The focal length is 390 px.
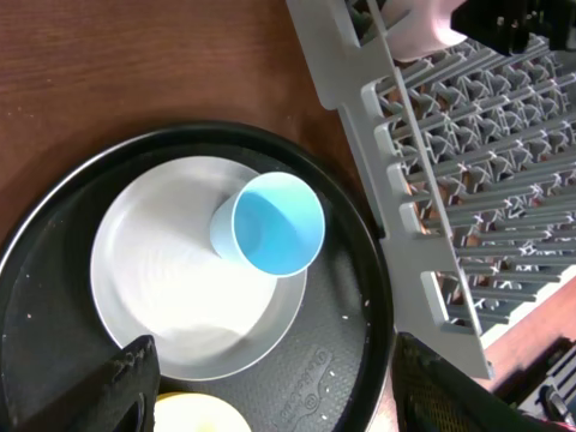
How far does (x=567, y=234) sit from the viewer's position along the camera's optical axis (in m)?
0.566

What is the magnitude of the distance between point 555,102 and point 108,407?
0.720 metres

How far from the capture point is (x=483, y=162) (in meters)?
0.515

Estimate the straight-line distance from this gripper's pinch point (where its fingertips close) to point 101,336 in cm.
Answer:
25.9

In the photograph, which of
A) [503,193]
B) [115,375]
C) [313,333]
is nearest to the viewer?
[115,375]

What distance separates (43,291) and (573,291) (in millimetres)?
713

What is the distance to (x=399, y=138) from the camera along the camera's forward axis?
0.374m

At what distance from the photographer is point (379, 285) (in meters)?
0.421

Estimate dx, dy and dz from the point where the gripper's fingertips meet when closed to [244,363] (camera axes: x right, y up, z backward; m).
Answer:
(-0.035, -0.094, -0.242)

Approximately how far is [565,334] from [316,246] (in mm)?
517

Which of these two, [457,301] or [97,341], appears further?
[457,301]

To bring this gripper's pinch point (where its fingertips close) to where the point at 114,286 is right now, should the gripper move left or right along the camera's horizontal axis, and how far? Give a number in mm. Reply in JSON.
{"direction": "left", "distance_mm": 135}

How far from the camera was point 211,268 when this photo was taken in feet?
1.140

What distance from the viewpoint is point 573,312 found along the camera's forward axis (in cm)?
60.8

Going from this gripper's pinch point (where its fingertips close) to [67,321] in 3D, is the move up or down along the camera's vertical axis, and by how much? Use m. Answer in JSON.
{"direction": "down", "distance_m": 0.046}

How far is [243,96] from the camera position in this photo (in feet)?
1.269

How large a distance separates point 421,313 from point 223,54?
330mm

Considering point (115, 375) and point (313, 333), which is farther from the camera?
point (313, 333)

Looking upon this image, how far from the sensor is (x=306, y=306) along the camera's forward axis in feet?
1.283

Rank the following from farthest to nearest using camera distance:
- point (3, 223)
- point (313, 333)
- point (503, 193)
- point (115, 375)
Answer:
point (503, 193), point (313, 333), point (3, 223), point (115, 375)

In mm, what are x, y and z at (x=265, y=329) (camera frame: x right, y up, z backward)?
(-21, -104, -358)

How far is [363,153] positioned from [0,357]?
353 millimetres

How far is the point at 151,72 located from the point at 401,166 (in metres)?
0.249

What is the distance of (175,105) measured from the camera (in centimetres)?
35.4

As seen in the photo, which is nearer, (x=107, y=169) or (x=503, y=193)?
(x=107, y=169)

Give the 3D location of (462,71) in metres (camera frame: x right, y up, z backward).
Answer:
(0.230, 0.190, -0.516)

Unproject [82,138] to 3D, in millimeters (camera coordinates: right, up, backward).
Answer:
(-169, 63, -313)
